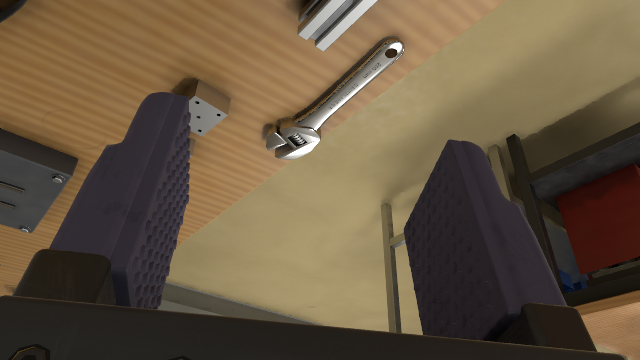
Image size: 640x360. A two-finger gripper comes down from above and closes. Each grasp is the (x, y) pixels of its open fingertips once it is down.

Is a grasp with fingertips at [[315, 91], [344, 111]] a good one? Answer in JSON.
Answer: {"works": true}

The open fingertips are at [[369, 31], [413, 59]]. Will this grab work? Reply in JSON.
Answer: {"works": false, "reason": "off_balance"}

